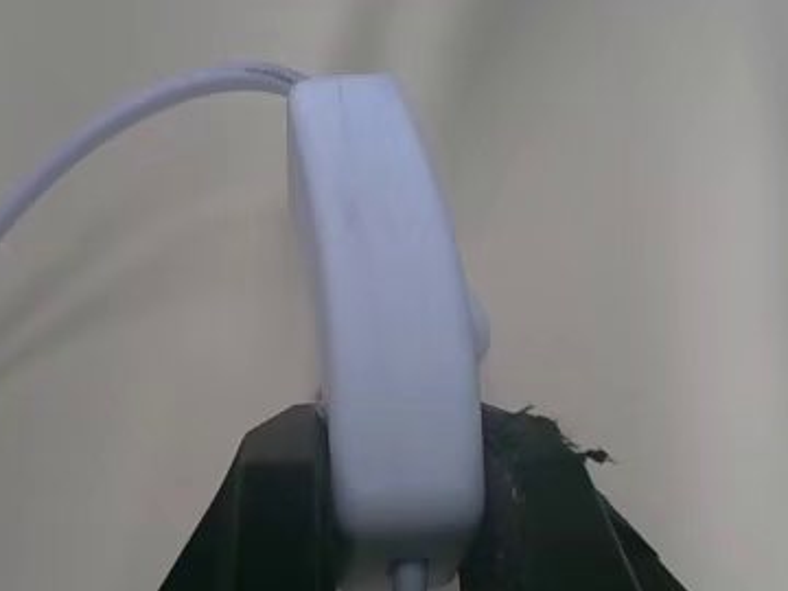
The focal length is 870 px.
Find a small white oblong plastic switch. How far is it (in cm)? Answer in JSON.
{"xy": [399, 335], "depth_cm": 7.9}
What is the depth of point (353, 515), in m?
0.074
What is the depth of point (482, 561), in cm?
7.8
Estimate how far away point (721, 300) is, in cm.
14.0
